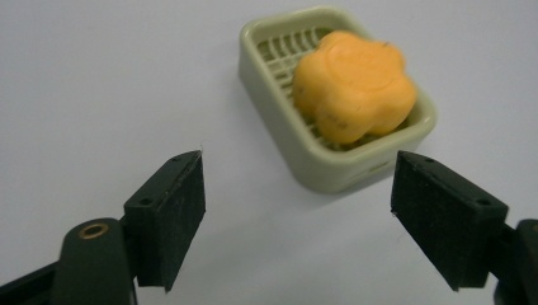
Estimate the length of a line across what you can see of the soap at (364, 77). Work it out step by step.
Actual size ~ 6.7 cm
Endpoints: (314, 122), (398, 48)
Size in the image = sqrt((398 - 314)**2 + (122 - 48)**2) = 112 px
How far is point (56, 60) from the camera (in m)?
0.202
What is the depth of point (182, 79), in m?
0.200
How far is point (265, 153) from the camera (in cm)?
17.3
